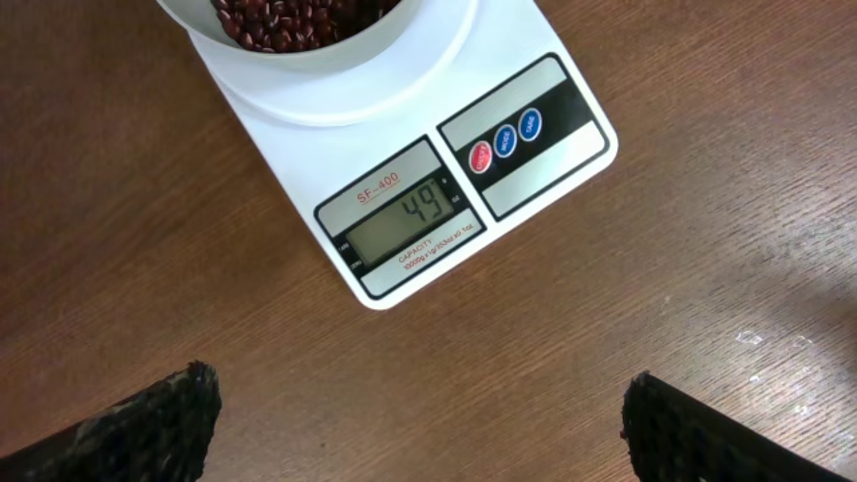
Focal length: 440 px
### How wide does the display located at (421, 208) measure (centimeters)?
2.0

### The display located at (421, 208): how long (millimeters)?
51

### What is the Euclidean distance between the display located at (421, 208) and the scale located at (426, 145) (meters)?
0.031

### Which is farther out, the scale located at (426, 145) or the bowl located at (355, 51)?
scale

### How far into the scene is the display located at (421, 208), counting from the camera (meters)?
0.214

